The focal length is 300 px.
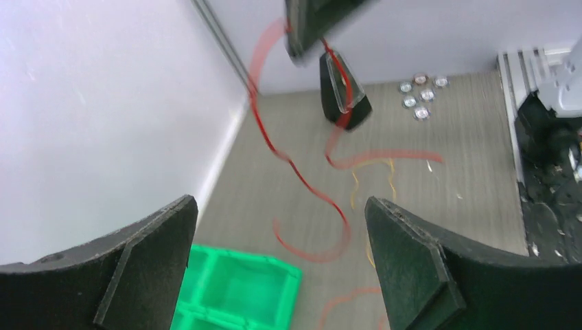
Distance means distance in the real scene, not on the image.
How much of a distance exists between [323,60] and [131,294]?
0.656m

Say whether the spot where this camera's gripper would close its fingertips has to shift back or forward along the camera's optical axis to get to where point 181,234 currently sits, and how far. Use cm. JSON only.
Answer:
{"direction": "back", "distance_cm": 2.4}

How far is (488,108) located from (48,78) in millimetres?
887

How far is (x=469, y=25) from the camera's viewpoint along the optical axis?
0.701 meters

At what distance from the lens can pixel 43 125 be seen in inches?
19.95

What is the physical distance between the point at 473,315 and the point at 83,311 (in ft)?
0.285

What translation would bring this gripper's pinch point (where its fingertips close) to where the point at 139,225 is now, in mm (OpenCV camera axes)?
(-50, 2, -46)

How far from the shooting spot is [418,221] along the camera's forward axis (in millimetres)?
107

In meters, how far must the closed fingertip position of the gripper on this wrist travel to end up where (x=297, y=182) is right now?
0.596

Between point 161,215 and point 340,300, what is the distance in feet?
1.690

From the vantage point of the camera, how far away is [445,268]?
77 mm

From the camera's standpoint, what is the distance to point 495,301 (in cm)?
6.0

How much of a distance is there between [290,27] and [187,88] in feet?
2.170

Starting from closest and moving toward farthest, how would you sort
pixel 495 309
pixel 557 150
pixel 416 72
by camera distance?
pixel 495 309 → pixel 557 150 → pixel 416 72

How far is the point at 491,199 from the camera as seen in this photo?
55.6 cm

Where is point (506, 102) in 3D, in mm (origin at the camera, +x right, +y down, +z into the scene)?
(484, -143, 660)

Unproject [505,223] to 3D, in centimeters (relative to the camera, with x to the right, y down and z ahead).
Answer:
(38.3, 10.3, 52.4)

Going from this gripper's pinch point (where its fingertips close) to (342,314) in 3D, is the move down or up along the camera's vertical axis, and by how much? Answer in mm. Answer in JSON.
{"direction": "down", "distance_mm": 251}

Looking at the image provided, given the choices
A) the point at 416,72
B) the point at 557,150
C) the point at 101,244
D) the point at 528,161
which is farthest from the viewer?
the point at 416,72

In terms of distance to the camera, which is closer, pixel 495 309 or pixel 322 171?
pixel 495 309

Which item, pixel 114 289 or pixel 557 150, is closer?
pixel 114 289

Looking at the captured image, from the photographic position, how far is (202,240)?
747 millimetres

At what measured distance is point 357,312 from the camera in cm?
52.9

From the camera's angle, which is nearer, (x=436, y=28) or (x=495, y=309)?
(x=495, y=309)

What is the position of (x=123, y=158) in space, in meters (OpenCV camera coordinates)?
(-0.361, -0.016, 0.635)

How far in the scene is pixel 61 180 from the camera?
52.9 centimetres
